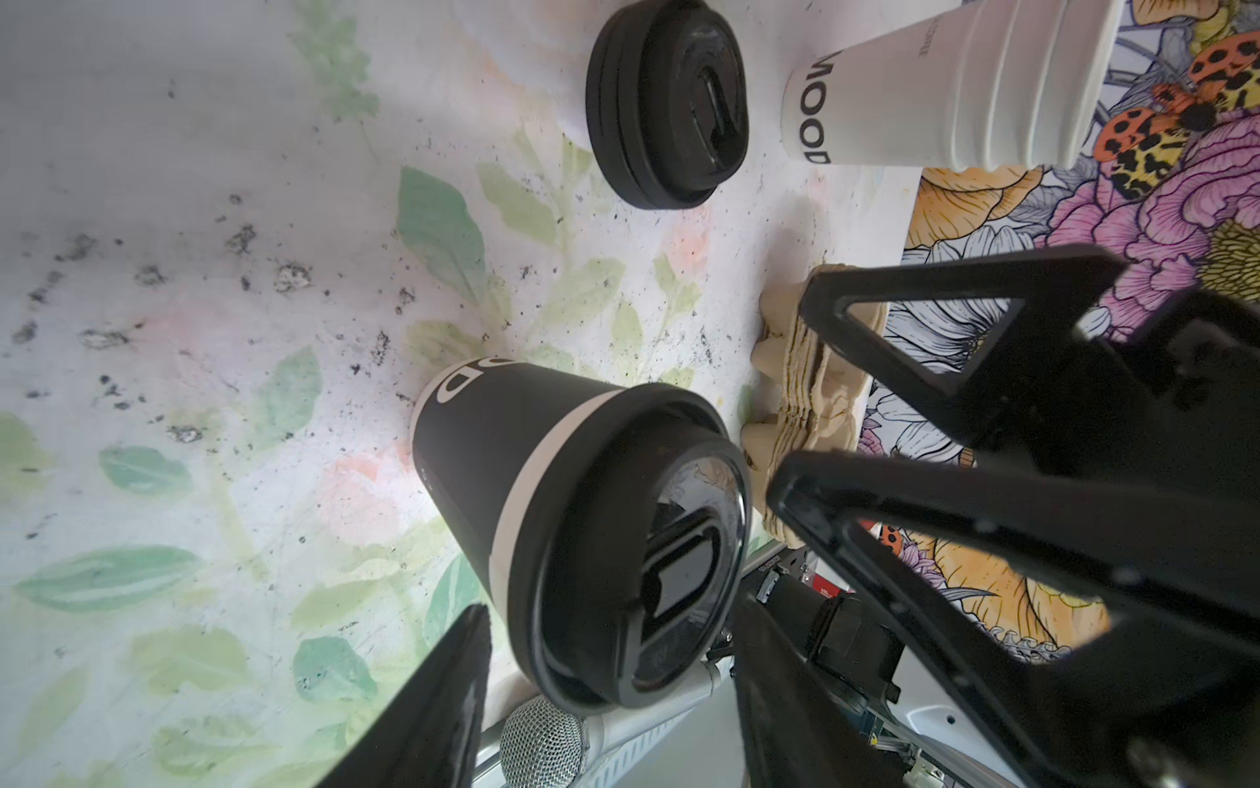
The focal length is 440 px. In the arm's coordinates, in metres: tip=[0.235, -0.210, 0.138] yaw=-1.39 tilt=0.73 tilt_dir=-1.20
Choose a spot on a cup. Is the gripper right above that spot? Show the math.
Cup: at (584, 480)
Where the gripper would land: (614, 629)
Offset right in the image ≈ 0.007 m (measured in the arm's xy plane; from this camera angle, the point appears left of the landing spot)
Offset up in the image ≈ 0.023 m
Image right, in the arm's axes = (cos(yaw), sin(yaw)) = (cos(-1.39), sin(-1.39)) = (0.180, -0.984)
Image up, in the arm's axes = (-sin(yaw), cos(yaw)) = (0.984, 0.180)
Move = offset right * image right + offset up * image up = 0.007 * (0.180, -0.984) + 0.023 * (0.984, 0.180) = (0.024, -0.003) m
Goal = tip + move = (0.235, -0.210) + (0.024, -0.003) = (0.259, -0.213) m
Distance to move = sqrt(0.024^2 + (-0.003)^2) = 0.024 m
Lined up (within 0.02 m)? 0.024 >= 0.02, so no
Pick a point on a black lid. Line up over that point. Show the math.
Black lid: at (667, 96)
Where the gripper would land: (614, 629)
Offset right in the image ≈ 0.114 m
Offset up in the image ≈ 0.124 m
Image right, in the arm's axes = (cos(yaw), sin(yaw)) = (cos(-1.39), sin(-1.39)) = (0.180, -0.984)
Image up, in the arm's axes = (-sin(yaw), cos(yaw)) = (0.984, 0.180)
Move = offset right * image right + offset up * image up = 0.114 * (0.180, -0.984) + 0.124 * (0.984, 0.180) = (0.143, -0.090) m
Goal = tip + move = (0.235, -0.210) + (0.143, -0.090) = (0.378, -0.300) m
Distance to move = sqrt(0.143^2 + (-0.090)^2) = 0.169 m
Lined up before the move (within 0.02 m)? 0.169 >= 0.02, so no
